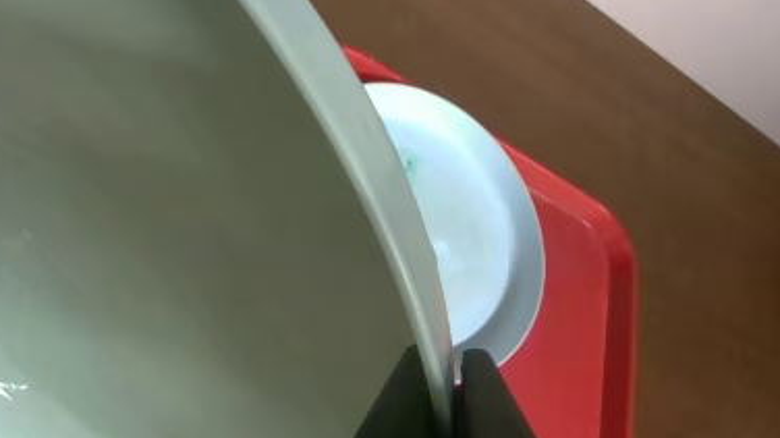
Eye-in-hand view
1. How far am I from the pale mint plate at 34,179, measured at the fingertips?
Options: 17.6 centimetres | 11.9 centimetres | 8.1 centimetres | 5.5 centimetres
8.1 centimetres
